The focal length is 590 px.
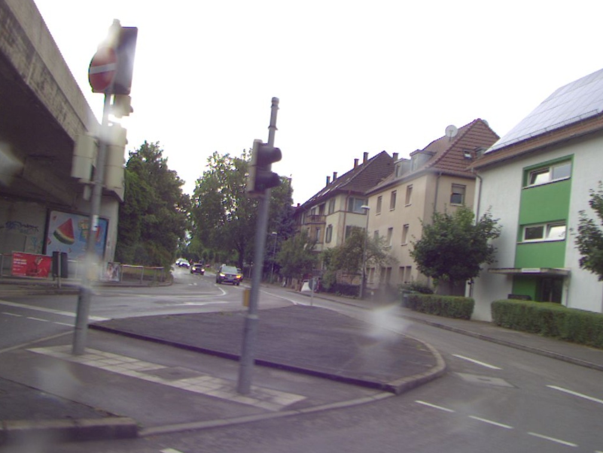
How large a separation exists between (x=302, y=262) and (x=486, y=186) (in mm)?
29917

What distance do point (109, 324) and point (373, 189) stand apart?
147ft

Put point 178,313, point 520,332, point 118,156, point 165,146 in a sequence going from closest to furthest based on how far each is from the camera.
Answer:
1. point 118,156
2. point 178,313
3. point 520,332
4. point 165,146

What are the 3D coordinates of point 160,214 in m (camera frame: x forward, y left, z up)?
(44.66, 10.79, 0.81)

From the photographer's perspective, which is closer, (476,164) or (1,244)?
(1,244)

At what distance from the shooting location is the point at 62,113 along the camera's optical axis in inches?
686

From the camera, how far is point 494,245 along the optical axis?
32.5 m

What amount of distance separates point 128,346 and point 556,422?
601 centimetres

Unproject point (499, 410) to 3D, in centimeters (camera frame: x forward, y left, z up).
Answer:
(777, -260, -233)

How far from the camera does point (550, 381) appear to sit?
36.9ft

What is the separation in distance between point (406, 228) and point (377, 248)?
8.59 feet

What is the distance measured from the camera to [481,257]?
30.5 metres

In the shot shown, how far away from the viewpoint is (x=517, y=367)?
13033 millimetres

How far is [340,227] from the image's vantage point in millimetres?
61660

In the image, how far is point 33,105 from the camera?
52.8 ft

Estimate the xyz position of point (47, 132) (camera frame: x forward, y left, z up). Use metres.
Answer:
(19.27, 8.36, 2.97)

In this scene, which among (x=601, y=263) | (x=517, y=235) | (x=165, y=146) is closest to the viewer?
(x=601, y=263)

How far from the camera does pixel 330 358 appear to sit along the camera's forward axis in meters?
9.63

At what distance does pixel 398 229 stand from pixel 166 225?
17.9 meters

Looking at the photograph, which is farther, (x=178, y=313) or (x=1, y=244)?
(x=1, y=244)

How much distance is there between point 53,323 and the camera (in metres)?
10.3

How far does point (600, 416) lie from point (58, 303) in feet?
38.2
